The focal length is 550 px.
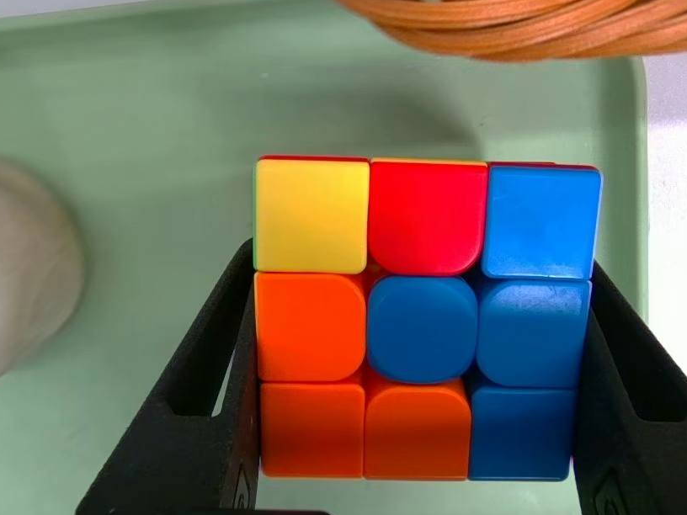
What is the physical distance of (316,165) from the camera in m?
0.091

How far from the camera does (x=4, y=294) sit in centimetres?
12.7

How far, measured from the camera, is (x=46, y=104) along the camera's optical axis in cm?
15.4

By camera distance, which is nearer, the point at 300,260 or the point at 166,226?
the point at 300,260

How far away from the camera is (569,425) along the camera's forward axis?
0.321 ft

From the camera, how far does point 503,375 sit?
9.7 centimetres

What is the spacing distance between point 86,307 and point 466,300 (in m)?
0.118

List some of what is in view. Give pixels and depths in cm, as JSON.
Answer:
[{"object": "colour cube", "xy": [424, 318], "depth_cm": 9.6}]

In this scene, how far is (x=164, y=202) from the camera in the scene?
15.6 cm

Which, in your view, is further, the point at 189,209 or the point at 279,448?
the point at 189,209

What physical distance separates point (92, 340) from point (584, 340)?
136mm

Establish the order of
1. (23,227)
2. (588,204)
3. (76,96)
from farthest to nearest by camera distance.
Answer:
(76,96)
(23,227)
(588,204)

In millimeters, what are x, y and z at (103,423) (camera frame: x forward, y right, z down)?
(167, -73, 51)

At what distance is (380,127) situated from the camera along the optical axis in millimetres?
152

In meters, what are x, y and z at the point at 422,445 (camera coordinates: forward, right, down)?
(0.100, 0.015, 0.035)

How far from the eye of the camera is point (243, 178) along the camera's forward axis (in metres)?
0.155

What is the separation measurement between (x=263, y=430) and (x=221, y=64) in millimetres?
100

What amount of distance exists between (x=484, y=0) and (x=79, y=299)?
0.453 feet
